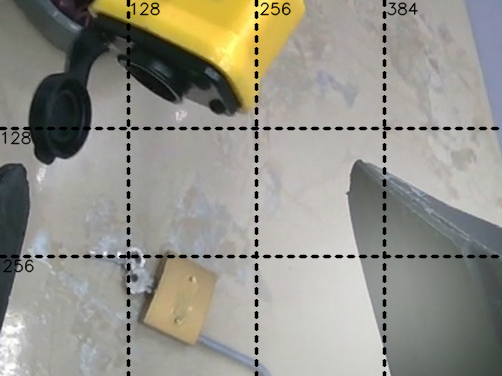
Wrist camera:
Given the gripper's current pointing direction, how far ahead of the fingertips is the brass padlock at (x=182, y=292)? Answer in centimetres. 7.6 cm
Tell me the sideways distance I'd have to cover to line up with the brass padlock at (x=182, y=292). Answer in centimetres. left 0.7 cm
